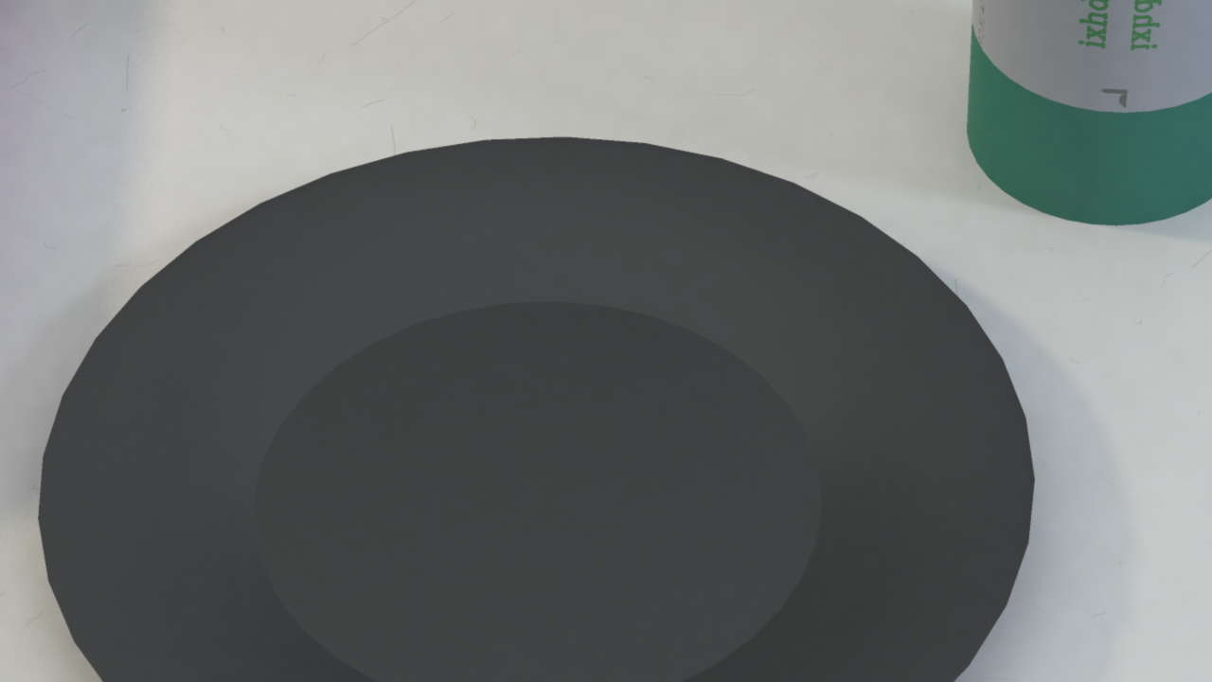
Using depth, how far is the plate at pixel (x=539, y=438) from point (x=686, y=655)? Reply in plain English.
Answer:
It comes to 0.082 meters.
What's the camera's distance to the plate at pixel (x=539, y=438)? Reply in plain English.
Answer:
1.110 meters, roughly.
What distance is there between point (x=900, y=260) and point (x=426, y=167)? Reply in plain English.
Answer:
It comes to 0.130 meters.
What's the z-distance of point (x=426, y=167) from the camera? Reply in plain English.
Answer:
Its depth is about 1.168 meters.
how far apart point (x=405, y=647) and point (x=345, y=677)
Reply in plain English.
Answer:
The distance is about 0.018 meters.
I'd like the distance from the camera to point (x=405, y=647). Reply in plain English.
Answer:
Maybe 1.060 meters.
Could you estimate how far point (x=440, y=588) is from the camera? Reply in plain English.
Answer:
1.074 meters from the camera.
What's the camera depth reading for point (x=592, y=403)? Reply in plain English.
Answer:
Estimated at 1.118 meters.
